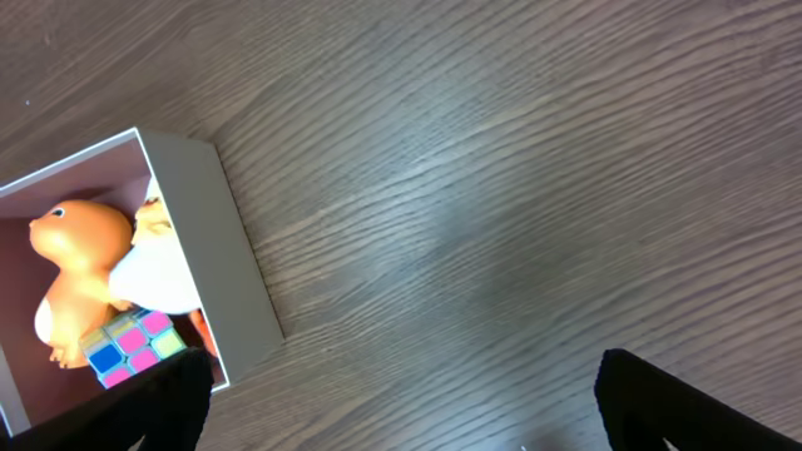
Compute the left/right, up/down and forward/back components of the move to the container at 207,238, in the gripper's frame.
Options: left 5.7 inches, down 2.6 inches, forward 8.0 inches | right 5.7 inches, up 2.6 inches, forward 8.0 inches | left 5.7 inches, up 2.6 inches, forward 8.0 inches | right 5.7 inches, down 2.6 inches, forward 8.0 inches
left 5.7 inches, down 2.6 inches, forward 8.0 inches
